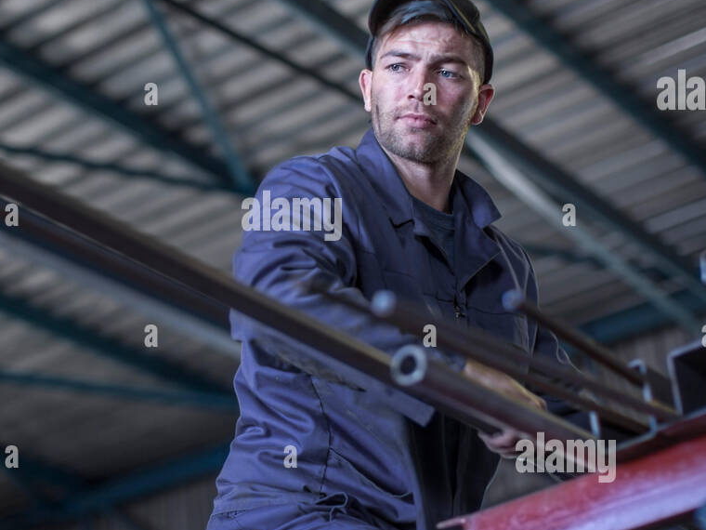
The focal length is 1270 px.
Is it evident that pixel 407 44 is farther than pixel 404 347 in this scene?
Yes

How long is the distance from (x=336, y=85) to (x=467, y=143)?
44.2 inches

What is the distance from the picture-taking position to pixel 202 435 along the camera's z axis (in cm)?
1398

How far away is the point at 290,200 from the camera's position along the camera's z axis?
257 centimetres

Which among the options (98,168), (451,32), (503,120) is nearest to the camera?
(451,32)

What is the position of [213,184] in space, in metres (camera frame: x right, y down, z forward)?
(-0.99, -0.57, 8.96)

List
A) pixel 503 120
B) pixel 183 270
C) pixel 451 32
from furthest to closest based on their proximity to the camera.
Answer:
pixel 503 120
pixel 451 32
pixel 183 270

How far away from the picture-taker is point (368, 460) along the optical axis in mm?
2481

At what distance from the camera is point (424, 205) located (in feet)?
9.94

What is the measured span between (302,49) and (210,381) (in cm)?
505

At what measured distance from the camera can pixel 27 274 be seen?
1045 cm

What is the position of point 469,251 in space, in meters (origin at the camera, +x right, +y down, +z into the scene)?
(0.27, -0.03, 2.97)

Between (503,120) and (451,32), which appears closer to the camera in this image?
(451,32)

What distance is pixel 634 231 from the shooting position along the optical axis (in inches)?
416

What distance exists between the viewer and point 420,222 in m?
2.81

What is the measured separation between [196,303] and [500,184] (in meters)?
8.14

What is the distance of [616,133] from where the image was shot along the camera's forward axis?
974 centimetres

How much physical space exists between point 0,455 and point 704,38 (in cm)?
784

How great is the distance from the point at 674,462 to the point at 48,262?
3.10 meters

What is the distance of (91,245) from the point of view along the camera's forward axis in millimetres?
1824

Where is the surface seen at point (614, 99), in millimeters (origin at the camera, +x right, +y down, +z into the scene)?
(1870, -1188, 9182)

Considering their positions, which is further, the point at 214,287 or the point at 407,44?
the point at 407,44

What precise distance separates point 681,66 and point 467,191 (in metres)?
6.42
